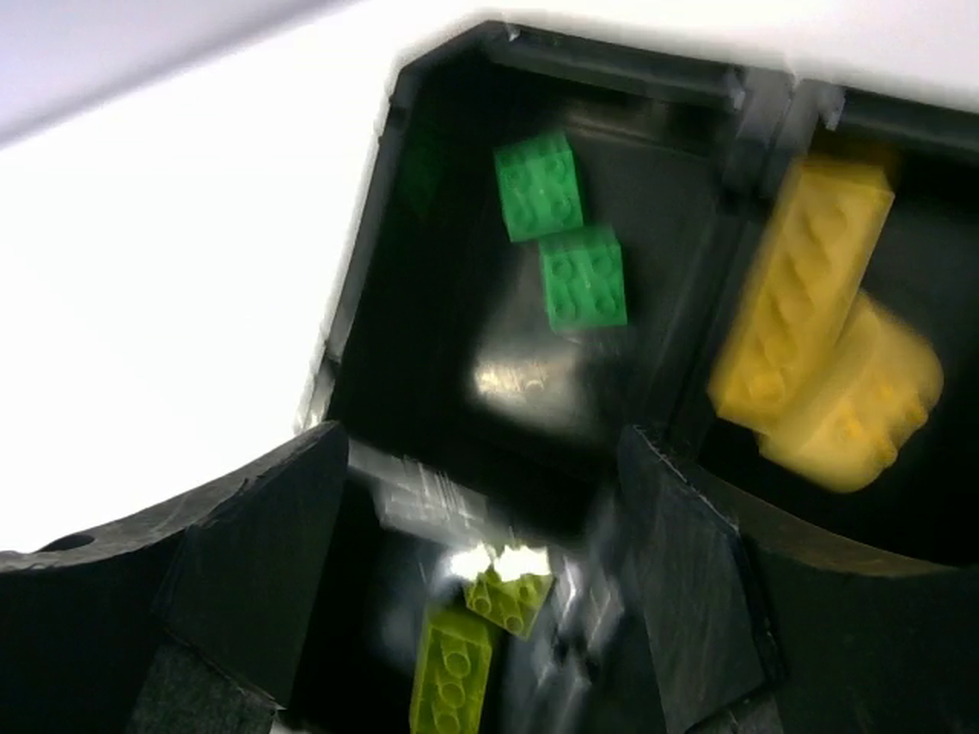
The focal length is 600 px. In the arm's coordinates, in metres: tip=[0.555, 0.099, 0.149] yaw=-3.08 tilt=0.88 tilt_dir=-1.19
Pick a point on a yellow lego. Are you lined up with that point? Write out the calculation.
Yellow lego: pixel (842, 435)
Where the gripper would land if lowered vertically: (590, 393)
Gap right in the picture ≈ 0.093 m
Gap up in the picture ≈ -0.009 m
Picture right, in the arm's axes = (cos(yaw), sin(yaw)) = (cos(-3.08), sin(-3.08)) = (-0.998, -0.062)
Picture up, in the arm's axes = (-sin(yaw), cos(yaw)) = (0.062, -0.998)
Move = gap right × picture right + gap up × picture up = 0.093 × (-0.998, -0.062) + (-0.009) × (0.062, -0.998) = (-0.093, 0.003) m
New position = tip + move = (0.555, 0.099) + (-0.093, 0.003) = (0.462, 0.102) m
Distance to move = √((-0.093)² + 0.003²) = 0.093 m
Lined up (within 0.02 m)? 0.093 ≥ 0.02, so no
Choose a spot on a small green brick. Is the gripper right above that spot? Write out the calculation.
Small green brick: pixel (456, 638)
Where the gripper would land if lowered vertically: (590, 393)
Gap right in the picture ≈ -0.057 m
Gap up in the picture ≈ -0.113 m
Picture right, in the arm's axes = (cos(yaw), sin(yaw)) = (cos(-3.08), sin(-3.08)) = (-0.998, -0.062)
Picture up, in the arm's axes = (-sin(yaw), cos(yaw)) = (0.062, -0.998)
Move = gap right × picture right + gap up × picture up = -0.057 × (-0.998, -0.062) + (-0.113) × (0.062, -0.998) = (0.050, 0.116) m
New position = tip + move = (0.555, 0.099) + (0.050, 0.116) = (0.605, 0.215) m
Distance to move = √(0.050² + 0.116²) = 0.126 m
Lined up (within 0.02 m)? 0.126 ≥ 0.02, so no
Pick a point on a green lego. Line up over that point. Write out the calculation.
Green lego: pixel (536, 168)
Where the gripper would land if lowered vertically: (590, 393)
Gap right in the picture ≈ -0.018 m
Gap up in the picture ≈ 0.092 m
Picture right, in the arm's axes = (cos(yaw), sin(yaw)) = (cos(-3.08), sin(-3.08)) = (-0.998, -0.062)
Picture up, in the arm's axes = (-sin(yaw), cos(yaw)) = (0.062, -0.998)
Move = gap right × picture right + gap up × picture up = -0.018 × (-0.998, -0.062) + 0.092 × (0.062, -0.998) = (0.024, -0.091) m
New position = tip + move = (0.555, 0.099) + (0.024, -0.091) = (0.579, 0.008) m
Distance to move = √(0.024² + (-0.091)²) = 0.094 m
Lined up before moving (within 0.02 m)? 0.094 ≥ 0.02, so no
